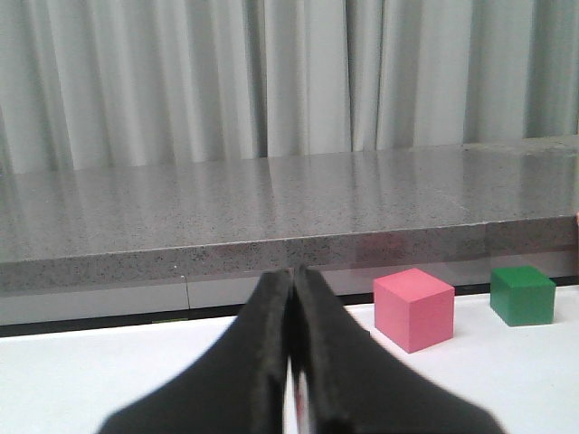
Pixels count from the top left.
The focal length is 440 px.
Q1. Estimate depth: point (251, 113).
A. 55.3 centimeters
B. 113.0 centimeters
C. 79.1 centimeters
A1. B

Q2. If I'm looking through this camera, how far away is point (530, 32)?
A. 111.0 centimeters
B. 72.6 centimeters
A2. A

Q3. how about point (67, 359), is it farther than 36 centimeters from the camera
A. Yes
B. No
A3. A

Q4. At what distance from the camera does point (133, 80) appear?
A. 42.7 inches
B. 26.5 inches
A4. A

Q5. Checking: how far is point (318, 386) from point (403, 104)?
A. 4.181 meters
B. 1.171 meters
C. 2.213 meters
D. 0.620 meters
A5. B

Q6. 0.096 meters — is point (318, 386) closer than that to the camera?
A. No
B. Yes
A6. B

